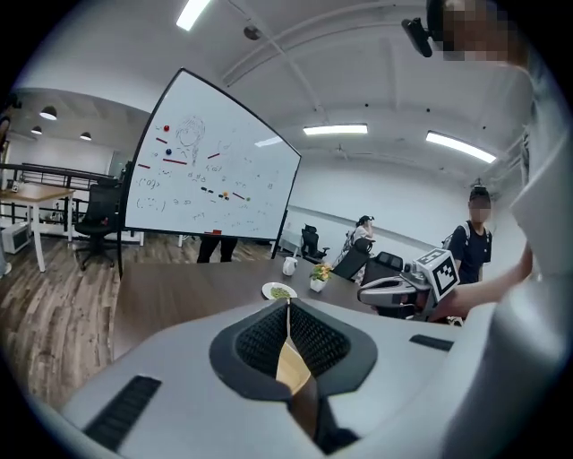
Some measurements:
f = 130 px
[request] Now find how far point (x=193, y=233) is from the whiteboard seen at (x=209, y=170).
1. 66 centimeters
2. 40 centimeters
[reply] 2. 40 centimeters
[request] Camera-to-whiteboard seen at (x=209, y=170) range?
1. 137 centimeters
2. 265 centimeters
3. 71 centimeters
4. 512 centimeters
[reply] 3. 71 centimeters
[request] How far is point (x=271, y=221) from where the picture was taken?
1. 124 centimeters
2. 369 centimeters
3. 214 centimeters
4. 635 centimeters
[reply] 1. 124 centimeters
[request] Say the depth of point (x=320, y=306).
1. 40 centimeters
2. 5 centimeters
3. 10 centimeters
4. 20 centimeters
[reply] 3. 10 centimeters
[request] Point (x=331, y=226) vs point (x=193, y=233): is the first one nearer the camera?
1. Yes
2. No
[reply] 2. No
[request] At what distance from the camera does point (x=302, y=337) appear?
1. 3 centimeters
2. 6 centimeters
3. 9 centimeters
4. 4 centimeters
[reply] 3. 9 centimeters
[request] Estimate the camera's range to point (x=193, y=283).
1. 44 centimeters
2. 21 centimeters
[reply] 1. 44 centimeters
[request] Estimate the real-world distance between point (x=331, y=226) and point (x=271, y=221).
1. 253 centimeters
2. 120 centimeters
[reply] 1. 253 centimeters
